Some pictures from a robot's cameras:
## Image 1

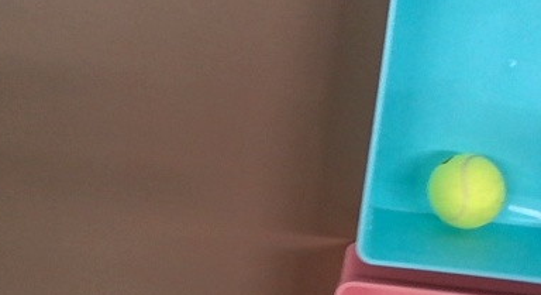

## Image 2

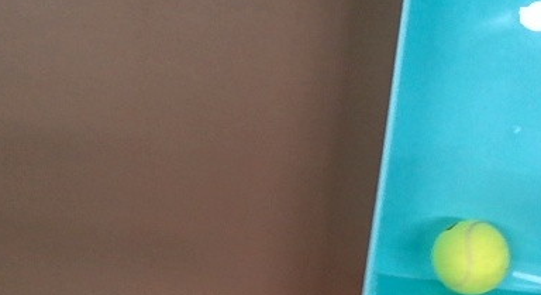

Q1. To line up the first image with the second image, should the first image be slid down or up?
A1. down

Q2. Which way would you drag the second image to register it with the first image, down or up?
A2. up

